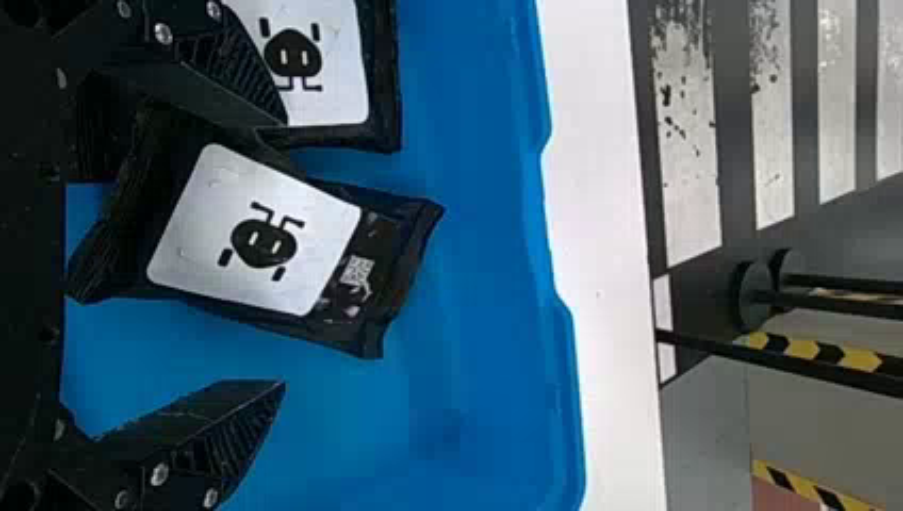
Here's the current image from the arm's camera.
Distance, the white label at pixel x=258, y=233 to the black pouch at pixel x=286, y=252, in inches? 0.5 in
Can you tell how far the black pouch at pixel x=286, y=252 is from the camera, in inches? 7.3 in
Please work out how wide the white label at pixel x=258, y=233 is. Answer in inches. 2.5 in
